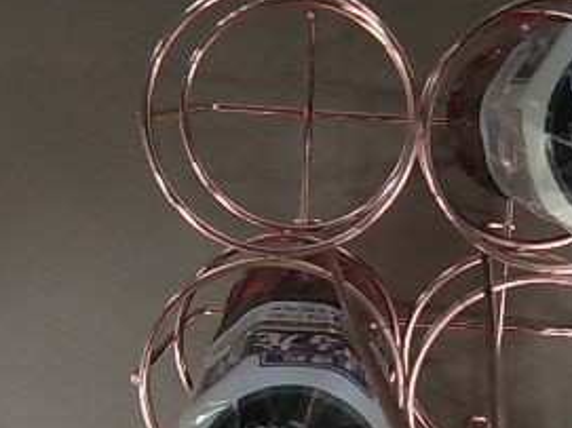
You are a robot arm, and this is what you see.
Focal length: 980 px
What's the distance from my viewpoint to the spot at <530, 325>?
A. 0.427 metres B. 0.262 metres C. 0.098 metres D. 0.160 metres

A

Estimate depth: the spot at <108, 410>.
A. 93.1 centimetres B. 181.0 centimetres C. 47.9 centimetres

C

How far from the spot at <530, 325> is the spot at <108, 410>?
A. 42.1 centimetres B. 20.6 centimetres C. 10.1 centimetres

B

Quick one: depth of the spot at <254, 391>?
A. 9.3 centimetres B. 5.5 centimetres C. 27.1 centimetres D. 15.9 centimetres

C

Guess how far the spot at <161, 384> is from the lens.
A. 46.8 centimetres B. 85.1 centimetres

A

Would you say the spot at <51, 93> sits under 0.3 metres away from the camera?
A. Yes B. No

B

